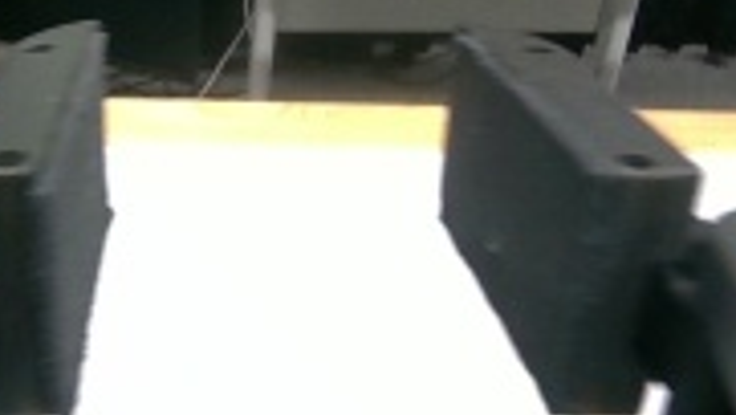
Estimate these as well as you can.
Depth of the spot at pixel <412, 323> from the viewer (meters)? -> 0.355 m
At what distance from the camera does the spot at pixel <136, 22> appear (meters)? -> 2.156 m
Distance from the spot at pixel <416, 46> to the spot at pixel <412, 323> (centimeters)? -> 215.7 cm
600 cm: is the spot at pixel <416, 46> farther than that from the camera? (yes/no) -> no
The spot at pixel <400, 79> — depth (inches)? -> 89.7 in
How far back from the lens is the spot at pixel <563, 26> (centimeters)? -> 199.5 cm
